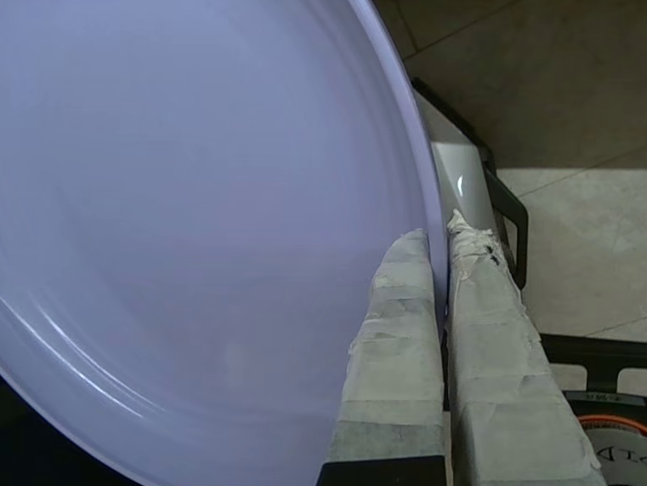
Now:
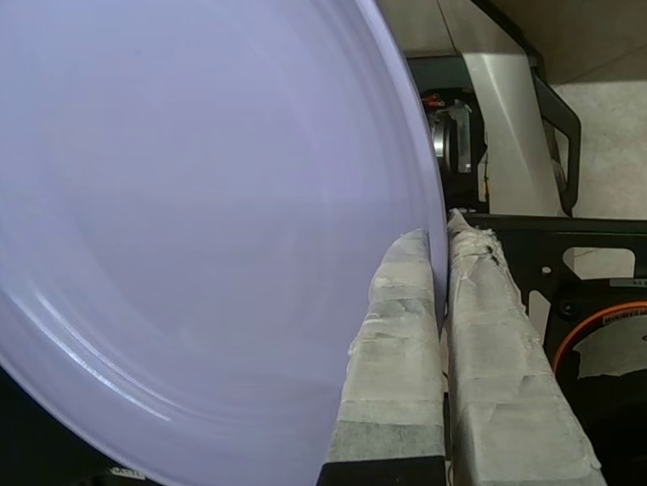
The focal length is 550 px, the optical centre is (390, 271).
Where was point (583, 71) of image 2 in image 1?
[608, 158]
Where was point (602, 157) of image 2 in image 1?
[623, 238]
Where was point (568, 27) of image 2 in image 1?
[595, 118]
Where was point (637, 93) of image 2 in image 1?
out of view
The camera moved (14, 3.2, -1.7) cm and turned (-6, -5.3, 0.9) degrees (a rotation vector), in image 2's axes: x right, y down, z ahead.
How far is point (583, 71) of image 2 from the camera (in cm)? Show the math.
In image 1: (608, 158)
Lens distortion: small
Without the rotation = (608, 158) rotated by (6, 5.3, -0.9) degrees = (674, 86)
Shift in x = 674 − 583 = 91 px
Pixels from centre = 674 − 390 = 284 px
Depth = (focal length × move right − pixels from centre × move ahead) ÷ shift = (550 × 14 − 284 × (-1.7)) ÷ 91 = (7700 − (-482.8)) ÷ 91 = 8182.8 ÷ 91 = 89.9 cm
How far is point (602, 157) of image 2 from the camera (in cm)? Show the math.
In image 1: (623, 238)
Lens distortion: small
Without the rotation = (623, 238) rotated by (6, 5.3, -0.9) degrees = (688, 172)
Shift in x = 688 − 602 = 86 px
Pixels from centre = 688 − 390 = 298 px
Depth = (focal length × move right − pixels from centre × move ahead) ÷ shift = (550 × 14 − 298 × (-1.7)) ÷ 86 = (7700 − (-506.6)) ÷ 86 = 8206.6 ÷ 86 = 95.4 cm
